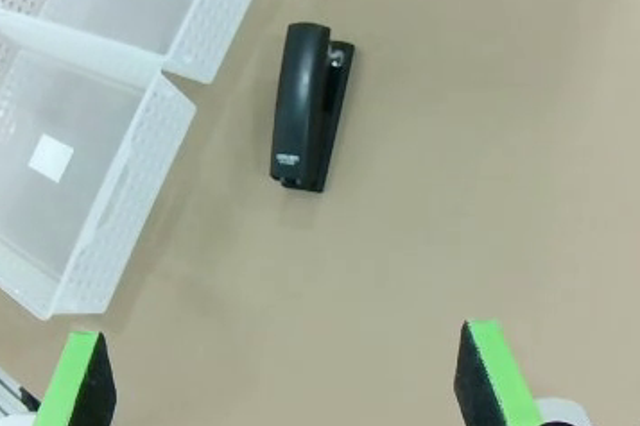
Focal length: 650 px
Tell me the actual length of the stapler at (309,102). Give it in centimeters. Return JSON.
Answer: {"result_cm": 11.7}
distance from camera to the stapler at (309,102)? Give it in centimeters. Return JSON.
Answer: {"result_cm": 44.8}
